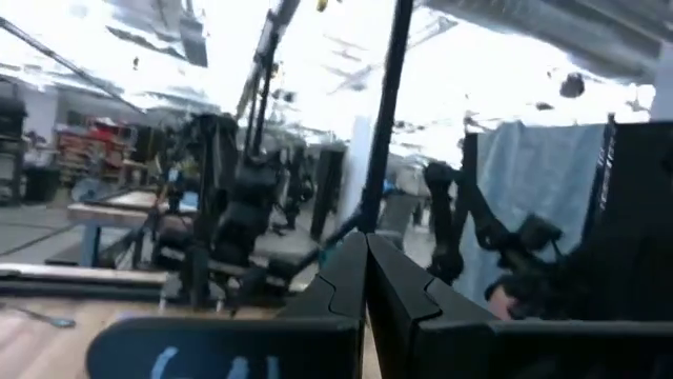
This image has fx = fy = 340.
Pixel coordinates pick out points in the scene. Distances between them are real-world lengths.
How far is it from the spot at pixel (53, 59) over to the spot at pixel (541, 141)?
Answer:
5.29 meters.
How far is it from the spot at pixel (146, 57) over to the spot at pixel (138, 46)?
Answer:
0.14 meters.
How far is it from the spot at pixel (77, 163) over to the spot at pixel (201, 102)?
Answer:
1.70 meters.
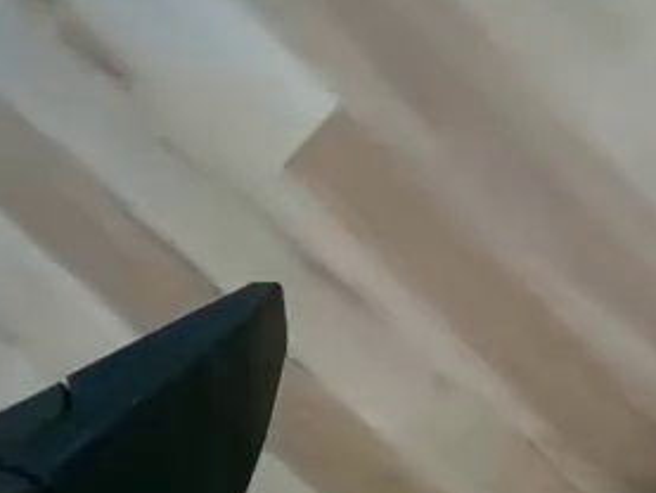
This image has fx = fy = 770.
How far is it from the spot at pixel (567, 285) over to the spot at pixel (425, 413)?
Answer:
0.08 meters.
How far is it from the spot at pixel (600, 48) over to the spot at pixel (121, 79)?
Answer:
0.16 meters.
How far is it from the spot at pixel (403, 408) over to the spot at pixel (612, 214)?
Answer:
0.11 meters.
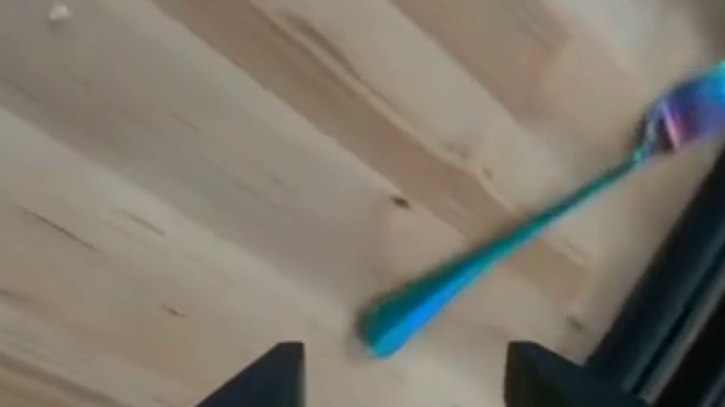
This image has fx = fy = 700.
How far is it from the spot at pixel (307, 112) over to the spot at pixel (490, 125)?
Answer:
0.07 meters.
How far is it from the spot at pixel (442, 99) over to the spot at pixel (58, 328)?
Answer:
0.14 meters.
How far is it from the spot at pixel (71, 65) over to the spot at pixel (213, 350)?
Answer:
0.09 meters.
